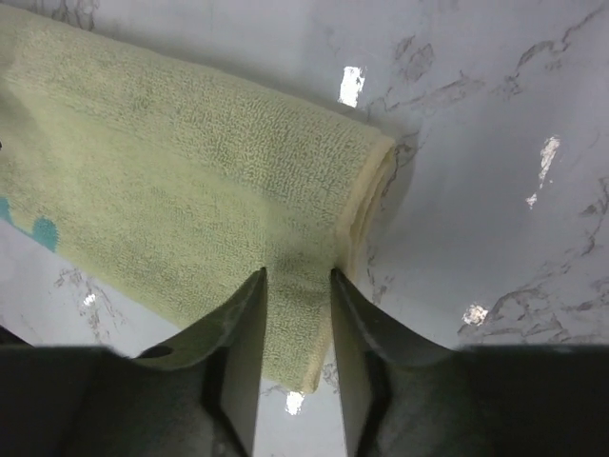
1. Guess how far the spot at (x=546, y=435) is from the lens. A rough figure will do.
about 0.03 meters
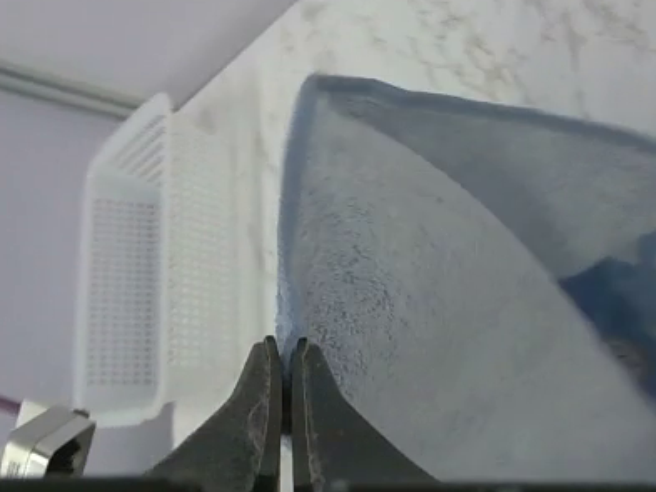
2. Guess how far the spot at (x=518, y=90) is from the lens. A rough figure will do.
about 0.46 meters
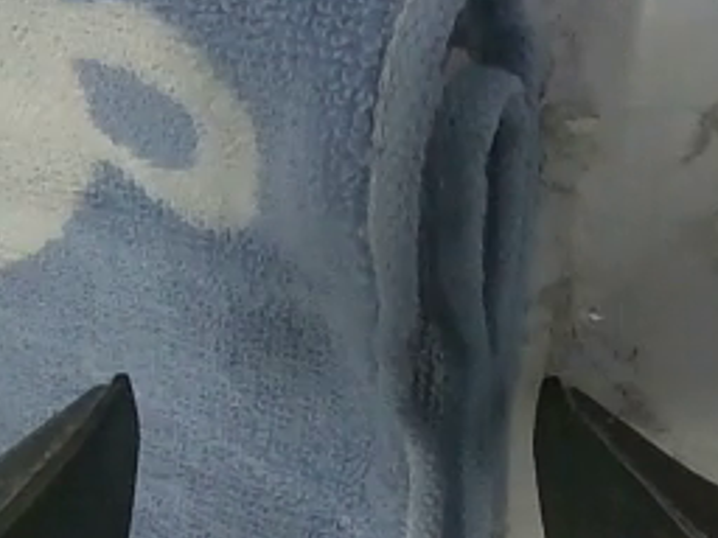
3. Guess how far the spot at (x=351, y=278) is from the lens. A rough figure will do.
about 0.12 meters
